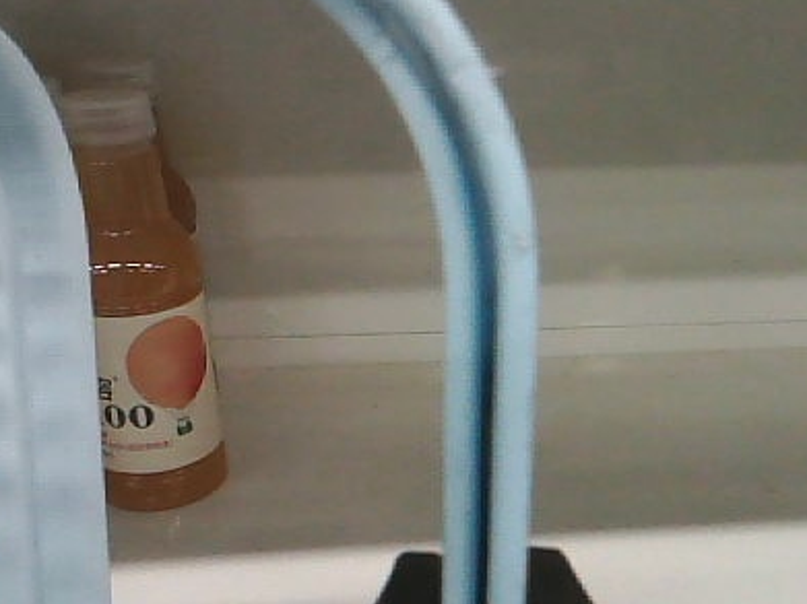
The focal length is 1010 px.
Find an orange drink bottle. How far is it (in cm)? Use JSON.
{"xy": [137, 316], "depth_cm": 50.5}
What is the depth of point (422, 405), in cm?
61.6
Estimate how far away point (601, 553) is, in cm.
46.6
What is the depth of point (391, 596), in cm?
10.1
